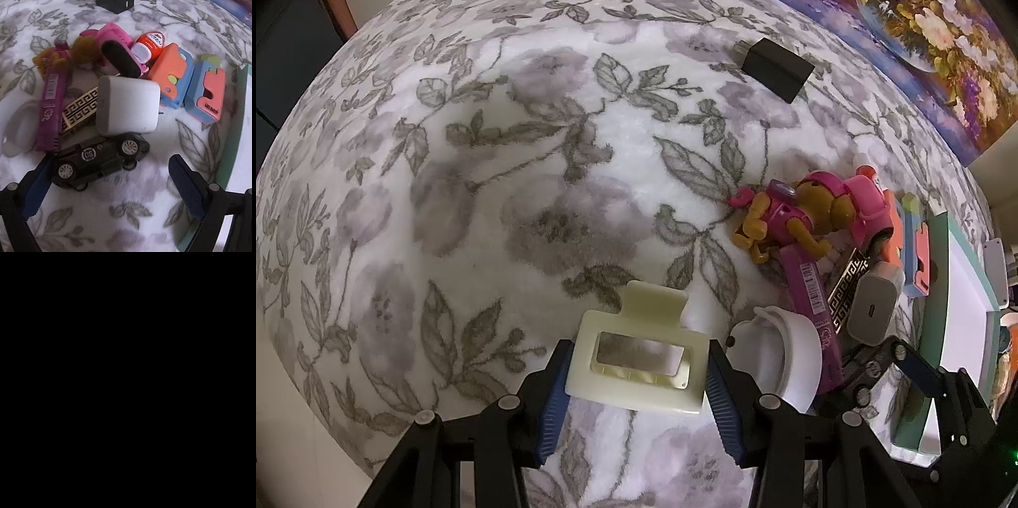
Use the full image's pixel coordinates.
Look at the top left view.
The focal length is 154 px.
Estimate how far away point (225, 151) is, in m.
0.119
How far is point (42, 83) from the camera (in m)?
0.151
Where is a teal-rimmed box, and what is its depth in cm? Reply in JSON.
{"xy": [241, 111], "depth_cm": 11.5}
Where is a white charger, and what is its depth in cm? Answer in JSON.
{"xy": [128, 107], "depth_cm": 10.4}
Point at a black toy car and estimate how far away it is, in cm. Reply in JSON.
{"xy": [101, 158], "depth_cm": 9.6}
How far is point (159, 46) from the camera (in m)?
0.141
